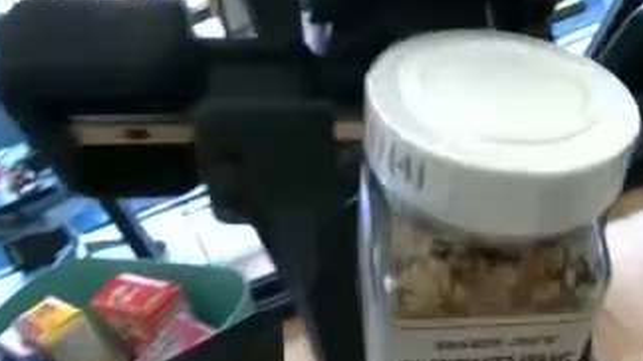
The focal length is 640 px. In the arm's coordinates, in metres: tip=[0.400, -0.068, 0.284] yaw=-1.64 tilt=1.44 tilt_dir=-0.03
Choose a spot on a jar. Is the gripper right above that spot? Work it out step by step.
Jar: at (491, 264)
Going straight down, the gripper lands at: (466, 342)
Error right in the image ≈ 0.008 m
Error up in the image ≈ 0.003 m
Image right, in the arm's axes = (cos(yaw), sin(yaw)) = (cos(-1.64), sin(-1.64)) = (-0.069, -0.998)
Image up, in the arm's axes = (-sin(yaw), cos(yaw)) = (0.998, -0.069)
Move = error right × image right + error up × image up = 0.008 × (-0.069, -0.998) + 0.003 × (0.998, -0.069) = (0.002, -0.008) m
New position = tip + move = (0.400, -0.068) + (0.002, -0.008) = (0.402, -0.076) m
Distance to move = √(0.002² + (-0.008)²) = 0.008 m
Lined up (within 0.02 m)? 0.008 < 0.02, so yes
